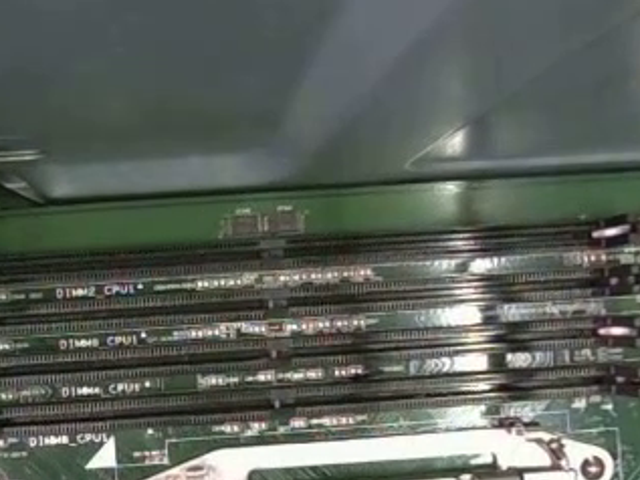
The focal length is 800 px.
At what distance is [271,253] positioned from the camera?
0.547 ft

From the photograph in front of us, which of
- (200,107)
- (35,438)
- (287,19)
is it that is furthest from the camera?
(35,438)

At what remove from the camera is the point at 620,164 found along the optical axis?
18.0 cm

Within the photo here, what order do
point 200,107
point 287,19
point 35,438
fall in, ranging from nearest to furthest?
point 287,19 → point 200,107 → point 35,438

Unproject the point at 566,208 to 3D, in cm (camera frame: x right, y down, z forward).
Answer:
(5.1, -0.6, 17.9)

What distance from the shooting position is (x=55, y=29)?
8.4 cm

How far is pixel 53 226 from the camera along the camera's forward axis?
0.160 metres

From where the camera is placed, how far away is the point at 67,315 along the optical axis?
15.8cm

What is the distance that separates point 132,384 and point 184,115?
6.5 cm

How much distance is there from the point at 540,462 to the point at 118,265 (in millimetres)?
98

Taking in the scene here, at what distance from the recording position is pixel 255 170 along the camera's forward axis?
0.529ft

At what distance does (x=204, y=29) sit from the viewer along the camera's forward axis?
0.087 meters

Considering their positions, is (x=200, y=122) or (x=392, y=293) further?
(x=392, y=293)

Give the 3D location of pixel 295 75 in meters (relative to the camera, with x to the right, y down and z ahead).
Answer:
(-0.003, -0.021, 0.105)

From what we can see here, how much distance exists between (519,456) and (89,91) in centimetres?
11.8

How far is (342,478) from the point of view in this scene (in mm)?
165

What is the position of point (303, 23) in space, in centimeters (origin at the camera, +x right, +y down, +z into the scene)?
(-0.2, -2.3, 8.8)

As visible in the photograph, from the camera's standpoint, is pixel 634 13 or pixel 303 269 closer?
pixel 634 13

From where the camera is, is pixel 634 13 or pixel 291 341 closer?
pixel 634 13

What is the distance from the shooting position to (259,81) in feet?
0.351

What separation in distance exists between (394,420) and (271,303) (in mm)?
36
